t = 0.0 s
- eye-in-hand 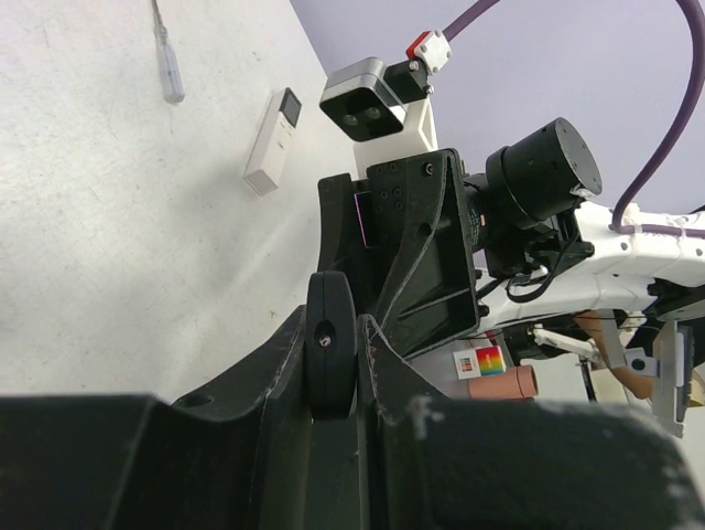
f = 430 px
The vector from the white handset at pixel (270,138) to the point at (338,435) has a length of 0.320 m.
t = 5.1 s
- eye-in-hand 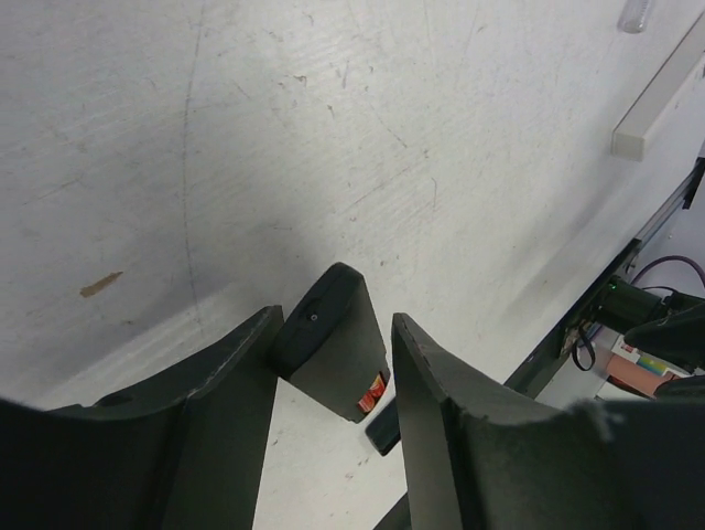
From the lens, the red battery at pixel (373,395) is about 0.211 m away.
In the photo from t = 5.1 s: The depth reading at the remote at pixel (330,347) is 0.144 m.
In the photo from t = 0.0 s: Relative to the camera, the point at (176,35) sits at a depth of 0.398 m.
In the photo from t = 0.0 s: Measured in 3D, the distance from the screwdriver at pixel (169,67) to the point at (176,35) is 0.055 m.
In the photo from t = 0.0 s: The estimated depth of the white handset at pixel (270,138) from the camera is 0.452 m.
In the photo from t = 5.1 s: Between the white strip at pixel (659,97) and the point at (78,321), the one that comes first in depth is the point at (78,321).
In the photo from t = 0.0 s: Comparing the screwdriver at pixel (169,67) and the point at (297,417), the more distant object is the screwdriver at pixel (169,67).
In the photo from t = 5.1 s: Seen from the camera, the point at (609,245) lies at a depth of 0.502 m.
